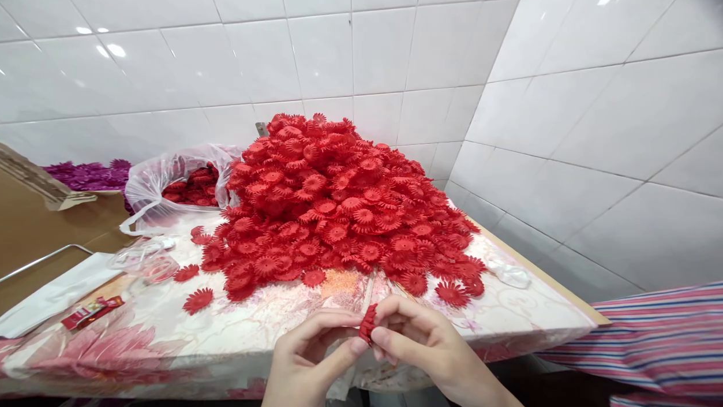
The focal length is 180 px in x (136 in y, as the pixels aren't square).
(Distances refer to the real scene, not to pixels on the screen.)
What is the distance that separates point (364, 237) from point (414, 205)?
0.130 m

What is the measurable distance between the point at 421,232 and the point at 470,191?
476 millimetres

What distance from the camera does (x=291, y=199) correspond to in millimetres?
346

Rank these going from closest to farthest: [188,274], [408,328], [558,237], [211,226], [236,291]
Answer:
[408,328] < [236,291] < [188,274] < [211,226] < [558,237]

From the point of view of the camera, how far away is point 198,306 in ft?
0.765

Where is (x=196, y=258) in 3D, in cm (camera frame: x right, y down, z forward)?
(-32.0, 14.2, 31.2)

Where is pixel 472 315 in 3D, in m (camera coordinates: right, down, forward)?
(0.137, 0.186, 0.253)

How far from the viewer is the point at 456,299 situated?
26.8 cm

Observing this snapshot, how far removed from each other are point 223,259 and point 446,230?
1.377ft

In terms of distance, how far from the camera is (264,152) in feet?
1.124

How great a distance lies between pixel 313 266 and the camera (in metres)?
0.299

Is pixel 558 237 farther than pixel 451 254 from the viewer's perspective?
Yes

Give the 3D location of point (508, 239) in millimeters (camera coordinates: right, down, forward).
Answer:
(437, 143, 628)

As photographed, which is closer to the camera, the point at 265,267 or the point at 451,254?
the point at 265,267

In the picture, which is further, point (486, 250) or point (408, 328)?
point (486, 250)

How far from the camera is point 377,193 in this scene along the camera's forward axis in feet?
1.155

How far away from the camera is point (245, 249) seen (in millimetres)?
302

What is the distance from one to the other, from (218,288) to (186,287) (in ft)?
0.187

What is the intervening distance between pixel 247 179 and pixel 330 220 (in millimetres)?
212

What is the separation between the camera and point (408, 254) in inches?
11.50

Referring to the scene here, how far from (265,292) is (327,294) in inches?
3.77

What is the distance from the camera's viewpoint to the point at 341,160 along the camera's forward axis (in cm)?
36.5

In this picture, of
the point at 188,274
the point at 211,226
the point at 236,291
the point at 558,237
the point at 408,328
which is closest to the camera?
the point at 408,328
